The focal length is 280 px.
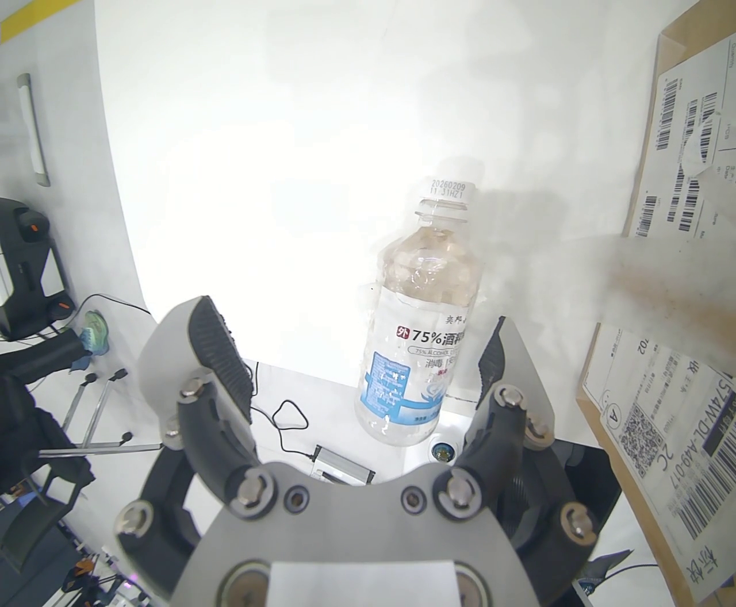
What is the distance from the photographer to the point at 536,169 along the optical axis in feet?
0.535

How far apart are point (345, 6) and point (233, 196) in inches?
6.12

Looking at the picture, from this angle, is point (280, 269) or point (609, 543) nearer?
point (280, 269)

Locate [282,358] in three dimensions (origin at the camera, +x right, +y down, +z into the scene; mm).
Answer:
(-79, 56, 288)

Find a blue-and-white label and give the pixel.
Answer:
[420, 334]

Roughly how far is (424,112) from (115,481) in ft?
10.950

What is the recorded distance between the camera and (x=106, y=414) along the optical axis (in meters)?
1.818

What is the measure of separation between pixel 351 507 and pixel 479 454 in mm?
35

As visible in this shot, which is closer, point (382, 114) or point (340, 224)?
point (382, 114)

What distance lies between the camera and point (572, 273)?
177 mm

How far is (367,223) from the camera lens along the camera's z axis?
207 millimetres

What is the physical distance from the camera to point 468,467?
2.59 inches

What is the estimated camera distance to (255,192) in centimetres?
22.6

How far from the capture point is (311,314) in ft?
0.836

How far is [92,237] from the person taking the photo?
1.210 meters

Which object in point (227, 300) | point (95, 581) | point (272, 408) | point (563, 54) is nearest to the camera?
point (563, 54)

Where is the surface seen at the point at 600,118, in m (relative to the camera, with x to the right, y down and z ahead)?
(0.138, -0.107, 0.143)

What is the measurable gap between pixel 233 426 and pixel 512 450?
7.5 cm
